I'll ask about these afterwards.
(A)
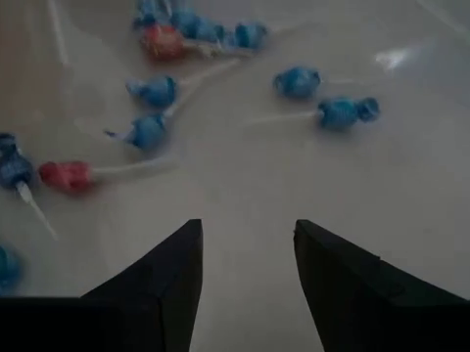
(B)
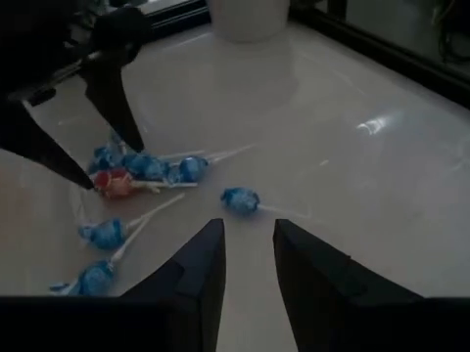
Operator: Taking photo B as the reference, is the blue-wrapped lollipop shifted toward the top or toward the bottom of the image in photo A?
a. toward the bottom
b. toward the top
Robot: b
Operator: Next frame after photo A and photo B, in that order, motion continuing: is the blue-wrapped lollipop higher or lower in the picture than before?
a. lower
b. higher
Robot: a
